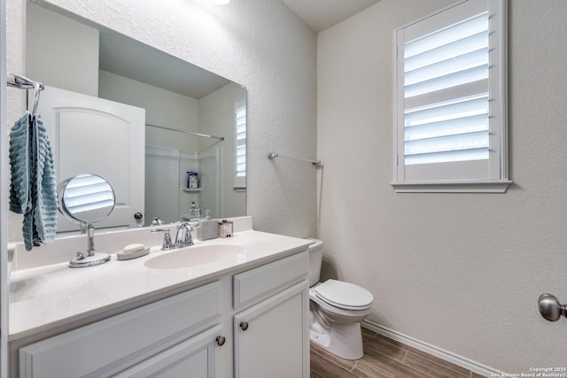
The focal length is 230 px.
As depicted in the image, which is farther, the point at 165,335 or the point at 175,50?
the point at 175,50

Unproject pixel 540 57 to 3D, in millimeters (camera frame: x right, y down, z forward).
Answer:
(1356, -696, 1212)

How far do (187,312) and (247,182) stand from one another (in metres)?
0.94

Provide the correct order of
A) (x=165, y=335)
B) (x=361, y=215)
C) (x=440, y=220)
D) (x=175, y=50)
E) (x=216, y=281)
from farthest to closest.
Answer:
(x=361, y=215), (x=440, y=220), (x=175, y=50), (x=216, y=281), (x=165, y=335)

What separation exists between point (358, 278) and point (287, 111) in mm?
1467

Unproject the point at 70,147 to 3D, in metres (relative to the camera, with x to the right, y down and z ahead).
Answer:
(-0.83, -0.16, 0.90)

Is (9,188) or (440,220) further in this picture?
(440,220)

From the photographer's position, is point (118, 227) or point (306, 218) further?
point (306, 218)

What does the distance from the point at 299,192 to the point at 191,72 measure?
3.74ft

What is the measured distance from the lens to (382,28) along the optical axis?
1728 millimetres

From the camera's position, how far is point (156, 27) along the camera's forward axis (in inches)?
44.4

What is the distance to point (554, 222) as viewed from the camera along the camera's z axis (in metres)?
1.19

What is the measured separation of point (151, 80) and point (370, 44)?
160 centimetres

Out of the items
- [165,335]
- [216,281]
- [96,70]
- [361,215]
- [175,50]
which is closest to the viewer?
[165,335]

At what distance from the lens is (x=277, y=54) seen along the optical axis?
1.76 meters

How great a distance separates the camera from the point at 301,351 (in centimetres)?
114

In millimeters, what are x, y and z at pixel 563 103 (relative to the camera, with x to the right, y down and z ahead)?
(1421, -435, 1165)

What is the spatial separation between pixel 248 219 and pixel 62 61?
112cm

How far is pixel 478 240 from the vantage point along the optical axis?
1383mm

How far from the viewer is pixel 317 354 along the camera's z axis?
1.53 metres

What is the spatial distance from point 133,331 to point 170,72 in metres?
1.17

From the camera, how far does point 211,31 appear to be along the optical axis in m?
1.34

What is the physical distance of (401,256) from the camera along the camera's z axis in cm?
165
